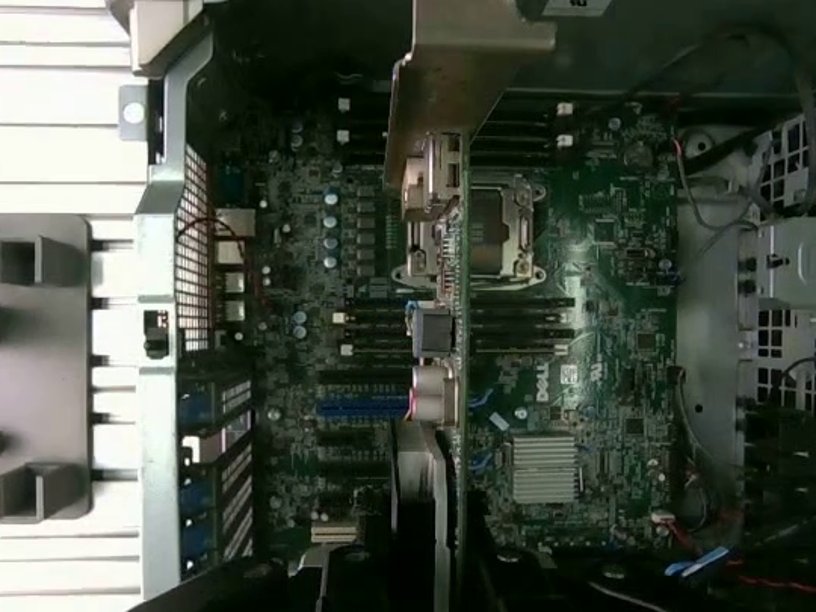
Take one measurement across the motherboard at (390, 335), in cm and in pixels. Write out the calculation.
Physical span ≈ 29.5 cm
Endpoints: (232, 339), (673, 329)
Apparent span = √((673 − 232)² + (339 − 329)²) = 441 px
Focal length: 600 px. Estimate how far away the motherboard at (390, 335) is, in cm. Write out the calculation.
Depth = focal length × physical span ÷ apparent span = 600 × 29.5 ÷ 441 = 40.1 cm
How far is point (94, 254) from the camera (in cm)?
40.7
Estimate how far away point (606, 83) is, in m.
0.380
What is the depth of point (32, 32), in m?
0.403
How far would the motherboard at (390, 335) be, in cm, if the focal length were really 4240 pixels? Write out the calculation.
Depth = focal length × physical span ÷ apparent span = 4240 × 29.5 ÷ 441 = 283.6 cm
